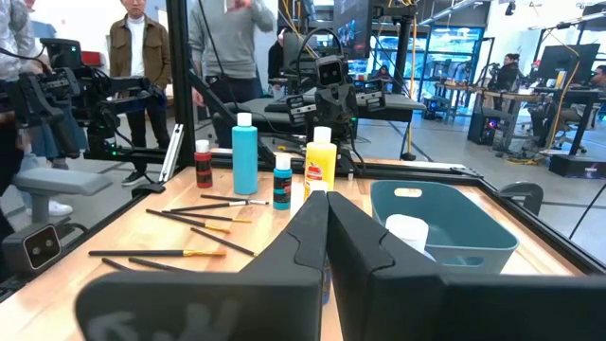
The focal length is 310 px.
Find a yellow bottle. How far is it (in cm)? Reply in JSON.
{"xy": [320, 155], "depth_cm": 48.0}
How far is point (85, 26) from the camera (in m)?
3.609
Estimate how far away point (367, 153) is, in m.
3.542
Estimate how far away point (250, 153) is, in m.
0.607
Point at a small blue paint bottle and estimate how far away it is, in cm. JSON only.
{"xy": [282, 171], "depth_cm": 55.4}
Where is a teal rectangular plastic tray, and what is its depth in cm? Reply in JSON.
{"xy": [436, 199], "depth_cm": 52.1}
